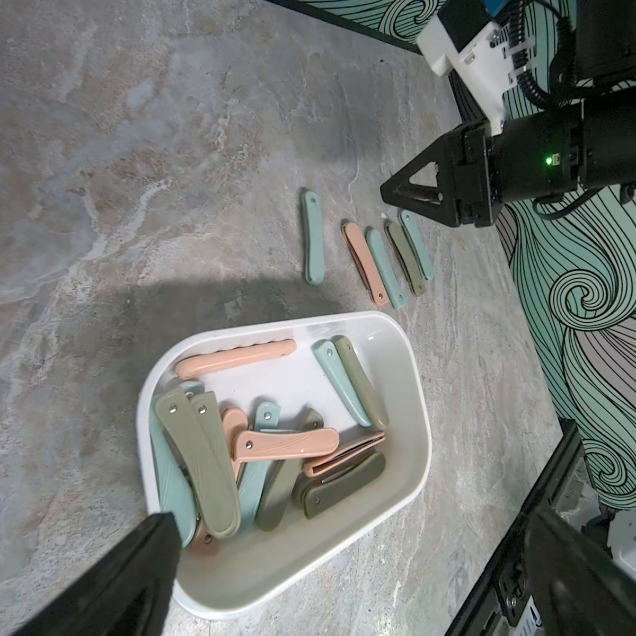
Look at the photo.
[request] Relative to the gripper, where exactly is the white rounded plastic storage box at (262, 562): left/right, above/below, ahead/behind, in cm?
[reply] 6.5 cm left, 17.9 cm down and 10.0 cm forward, gripper frame.
